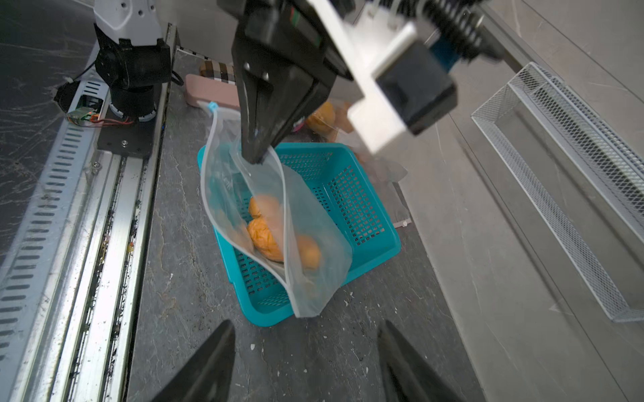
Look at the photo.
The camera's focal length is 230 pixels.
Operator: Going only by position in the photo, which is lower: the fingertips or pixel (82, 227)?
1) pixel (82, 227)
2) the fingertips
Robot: 2
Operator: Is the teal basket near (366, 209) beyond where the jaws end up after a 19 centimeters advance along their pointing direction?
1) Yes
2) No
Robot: 1
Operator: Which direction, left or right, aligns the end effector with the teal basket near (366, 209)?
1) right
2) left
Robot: 1
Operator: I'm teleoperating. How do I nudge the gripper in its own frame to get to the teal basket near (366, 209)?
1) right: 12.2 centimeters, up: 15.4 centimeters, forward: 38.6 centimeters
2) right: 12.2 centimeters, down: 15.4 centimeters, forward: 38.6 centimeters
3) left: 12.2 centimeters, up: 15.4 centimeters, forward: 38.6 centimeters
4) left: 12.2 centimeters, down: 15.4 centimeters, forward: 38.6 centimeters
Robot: 2
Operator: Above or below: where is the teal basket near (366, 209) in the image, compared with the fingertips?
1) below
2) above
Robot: 2
